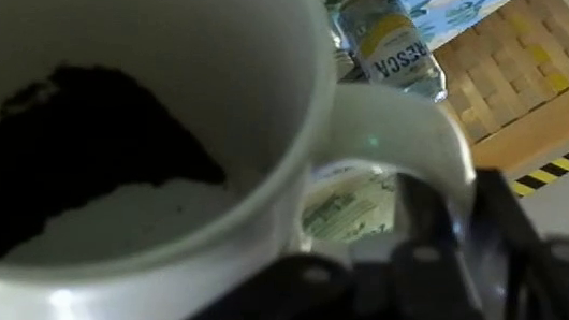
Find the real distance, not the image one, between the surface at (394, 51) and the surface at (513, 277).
Around 20.1 inches.

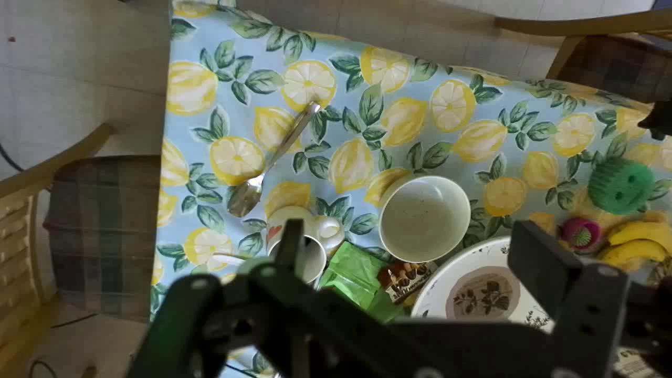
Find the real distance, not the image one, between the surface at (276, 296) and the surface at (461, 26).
Around 54.0 inches.

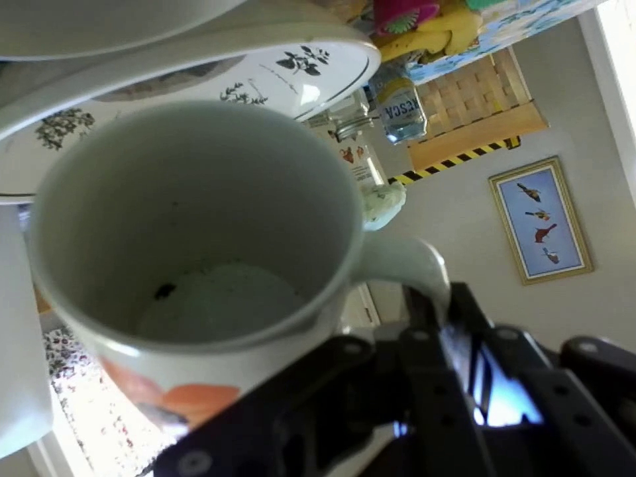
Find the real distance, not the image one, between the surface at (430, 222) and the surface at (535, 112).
Around 40.2 inches.

